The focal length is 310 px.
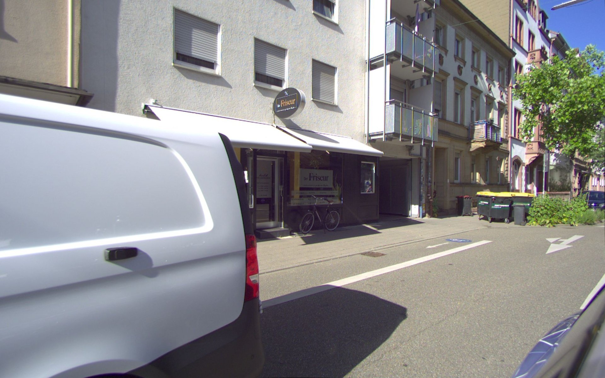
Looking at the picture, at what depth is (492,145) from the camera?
63.6ft

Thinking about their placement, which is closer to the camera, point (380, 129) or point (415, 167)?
point (380, 129)

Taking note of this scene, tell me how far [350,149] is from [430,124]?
531 centimetres

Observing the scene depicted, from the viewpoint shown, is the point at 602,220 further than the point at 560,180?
No

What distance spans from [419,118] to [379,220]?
4129 millimetres

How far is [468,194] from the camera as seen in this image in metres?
18.2

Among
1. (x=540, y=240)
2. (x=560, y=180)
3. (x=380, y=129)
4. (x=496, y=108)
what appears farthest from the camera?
(x=560, y=180)

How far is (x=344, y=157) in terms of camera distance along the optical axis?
1139cm

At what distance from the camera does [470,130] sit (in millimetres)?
18287

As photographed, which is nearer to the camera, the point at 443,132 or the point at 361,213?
the point at 361,213

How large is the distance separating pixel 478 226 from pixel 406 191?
349 cm

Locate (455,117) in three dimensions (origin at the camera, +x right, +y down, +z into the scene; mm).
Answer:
(8566, -3596, 17082)

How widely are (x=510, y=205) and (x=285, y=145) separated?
39.7 feet

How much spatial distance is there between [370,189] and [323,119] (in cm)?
363

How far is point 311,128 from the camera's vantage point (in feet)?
33.7

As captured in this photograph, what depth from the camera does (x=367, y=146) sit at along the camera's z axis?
10.1 m

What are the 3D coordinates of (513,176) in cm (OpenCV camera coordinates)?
(1607, -64, 2334)

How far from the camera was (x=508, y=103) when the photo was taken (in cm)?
2256

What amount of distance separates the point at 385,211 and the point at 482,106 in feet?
32.3

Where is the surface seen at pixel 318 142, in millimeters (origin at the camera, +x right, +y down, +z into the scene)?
(538, -1095, 8372)

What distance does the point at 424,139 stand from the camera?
1251cm

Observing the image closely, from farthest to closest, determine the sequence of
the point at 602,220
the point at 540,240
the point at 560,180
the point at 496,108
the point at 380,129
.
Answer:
the point at 560,180 → the point at 496,108 → the point at 602,220 → the point at 380,129 → the point at 540,240

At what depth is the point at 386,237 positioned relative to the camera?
9543 mm
